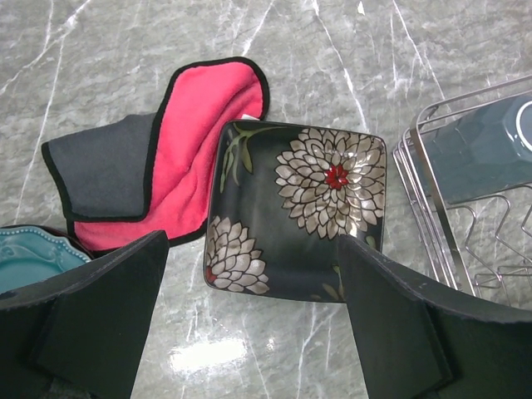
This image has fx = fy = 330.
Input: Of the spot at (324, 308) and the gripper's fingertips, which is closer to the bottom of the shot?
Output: The spot at (324, 308)
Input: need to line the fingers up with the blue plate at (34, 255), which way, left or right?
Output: Left
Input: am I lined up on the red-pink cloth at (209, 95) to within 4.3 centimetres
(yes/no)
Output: No
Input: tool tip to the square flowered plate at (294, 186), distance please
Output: 23.8 centimetres
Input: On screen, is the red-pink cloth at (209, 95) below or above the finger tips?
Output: Above
